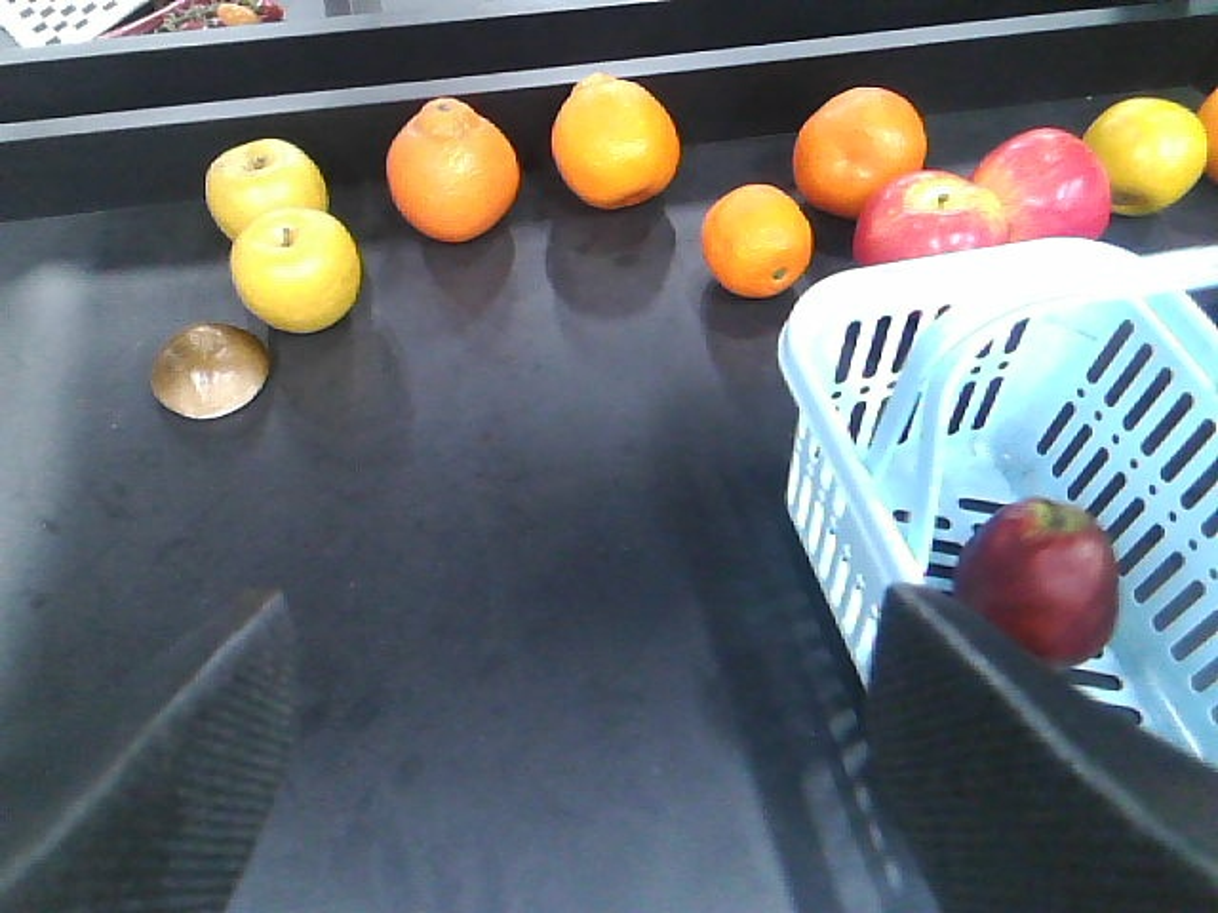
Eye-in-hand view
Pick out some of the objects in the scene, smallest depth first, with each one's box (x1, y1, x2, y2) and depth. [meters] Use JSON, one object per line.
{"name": "white plastic basket", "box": [778, 240, 1218, 763], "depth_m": 0.335}
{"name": "red apple", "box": [953, 496, 1119, 666], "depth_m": 0.400}
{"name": "brown mushroom", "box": [150, 323, 270, 418], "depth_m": 0.590}
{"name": "red apple", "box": [853, 169, 1009, 264], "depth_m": 0.595}
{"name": "yellow apple", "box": [230, 207, 362, 333], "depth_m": 0.595}
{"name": "red apple", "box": [972, 127, 1111, 242], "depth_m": 0.610}
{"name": "orange fruit", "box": [702, 185, 815, 299], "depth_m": 0.615}
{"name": "yellow apple", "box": [206, 139, 329, 240], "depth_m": 0.642}
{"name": "orange fruit", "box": [386, 97, 521, 242], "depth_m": 0.648}
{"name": "orange fruit", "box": [792, 86, 927, 219], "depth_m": 0.653}
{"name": "yellow apple", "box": [1083, 97, 1207, 217], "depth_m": 0.654}
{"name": "orange fruit", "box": [552, 72, 681, 209], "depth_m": 0.658}
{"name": "orange fruit", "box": [1197, 87, 1218, 183], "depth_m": 0.701}

